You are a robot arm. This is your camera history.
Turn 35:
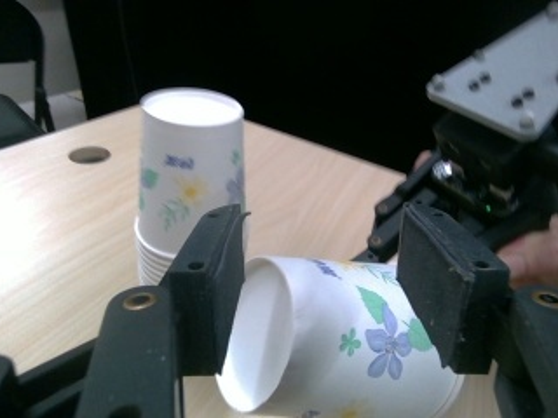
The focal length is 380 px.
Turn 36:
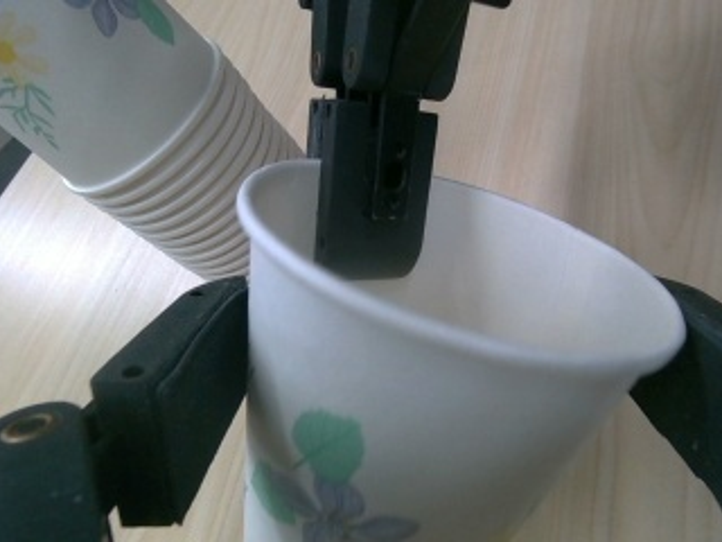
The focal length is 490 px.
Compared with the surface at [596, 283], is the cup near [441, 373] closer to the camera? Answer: Yes.
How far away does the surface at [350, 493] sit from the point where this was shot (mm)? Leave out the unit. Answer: 66
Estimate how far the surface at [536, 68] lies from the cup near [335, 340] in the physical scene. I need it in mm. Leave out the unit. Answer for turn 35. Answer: 143
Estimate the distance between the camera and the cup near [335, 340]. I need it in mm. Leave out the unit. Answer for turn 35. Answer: 139
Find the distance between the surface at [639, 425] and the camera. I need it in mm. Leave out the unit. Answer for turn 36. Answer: 148
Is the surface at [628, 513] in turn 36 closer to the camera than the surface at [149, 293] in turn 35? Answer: No.
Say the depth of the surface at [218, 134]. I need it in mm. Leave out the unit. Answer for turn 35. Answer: 193
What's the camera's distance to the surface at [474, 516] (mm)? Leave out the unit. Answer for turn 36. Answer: 66
